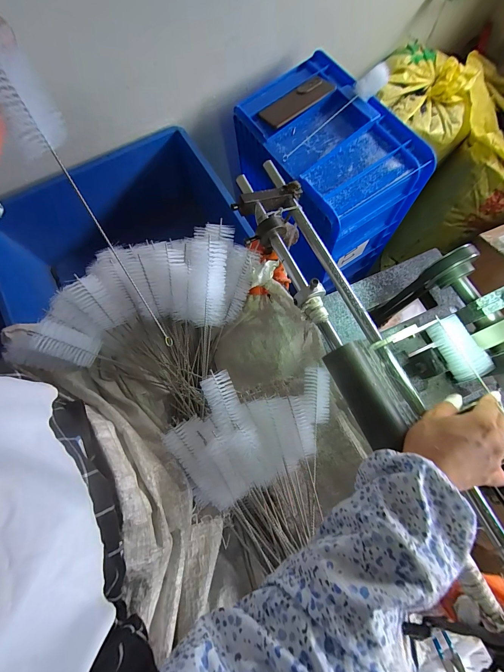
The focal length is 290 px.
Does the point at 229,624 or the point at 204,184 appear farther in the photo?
the point at 204,184

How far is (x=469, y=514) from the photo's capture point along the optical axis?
0.732 feet

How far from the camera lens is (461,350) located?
13.08 inches

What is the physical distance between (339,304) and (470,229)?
0.778 meters

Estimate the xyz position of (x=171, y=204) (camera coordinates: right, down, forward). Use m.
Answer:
(-0.247, -0.404, 0.892)

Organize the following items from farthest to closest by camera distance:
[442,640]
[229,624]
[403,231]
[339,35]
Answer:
[403,231] > [339,35] > [442,640] > [229,624]

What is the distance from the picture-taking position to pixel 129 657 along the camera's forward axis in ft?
0.598

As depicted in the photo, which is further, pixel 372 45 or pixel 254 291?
pixel 372 45

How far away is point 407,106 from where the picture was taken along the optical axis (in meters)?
0.811

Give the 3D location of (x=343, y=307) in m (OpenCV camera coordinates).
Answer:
(0.151, -0.047, 0.478)

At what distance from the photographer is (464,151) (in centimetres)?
84.9

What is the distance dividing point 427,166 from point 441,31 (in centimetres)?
69.8

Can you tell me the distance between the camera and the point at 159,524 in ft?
1.007

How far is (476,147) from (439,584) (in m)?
1.064

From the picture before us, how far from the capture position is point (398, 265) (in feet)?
1.638

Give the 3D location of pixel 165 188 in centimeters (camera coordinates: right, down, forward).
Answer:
(-25.2, -43.2, 85.0)

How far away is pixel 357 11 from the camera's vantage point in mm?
762

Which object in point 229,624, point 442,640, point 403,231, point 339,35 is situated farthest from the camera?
point 403,231

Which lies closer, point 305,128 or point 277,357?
point 277,357

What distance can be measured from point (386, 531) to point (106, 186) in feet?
3.034

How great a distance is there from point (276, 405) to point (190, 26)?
0.746 metres

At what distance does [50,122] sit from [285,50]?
2.791 feet

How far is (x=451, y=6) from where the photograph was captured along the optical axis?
843 mm
